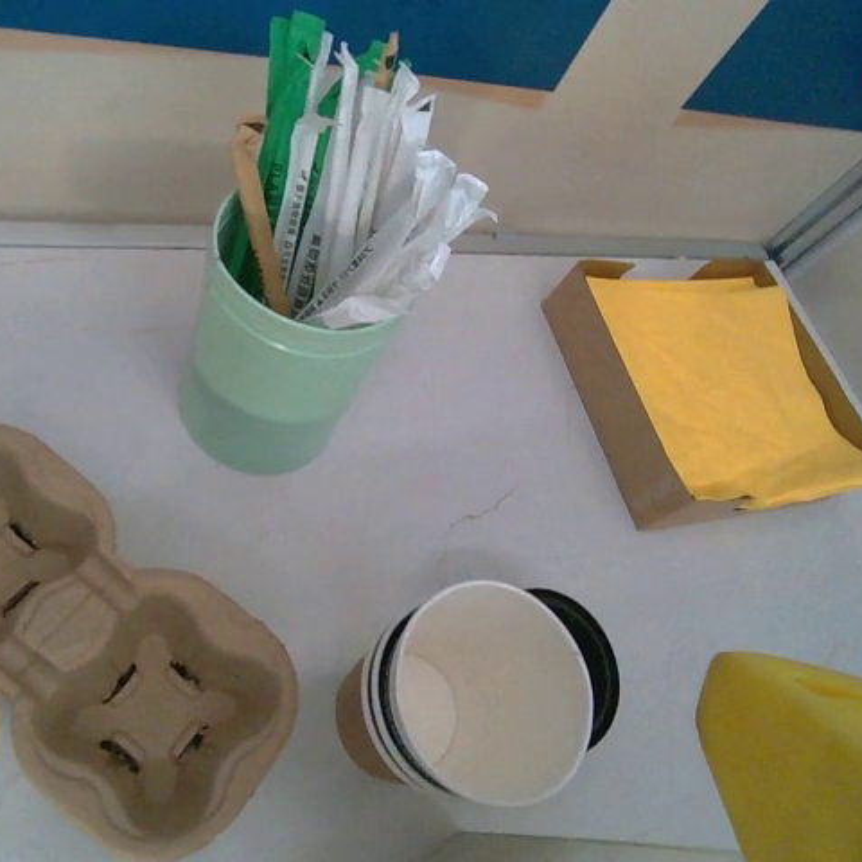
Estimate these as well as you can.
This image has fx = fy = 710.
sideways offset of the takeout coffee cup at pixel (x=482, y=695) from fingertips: right by 2.9 in
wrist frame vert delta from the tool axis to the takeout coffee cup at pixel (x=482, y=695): down by 8.3 in
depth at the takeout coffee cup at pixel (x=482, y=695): 14.3 in
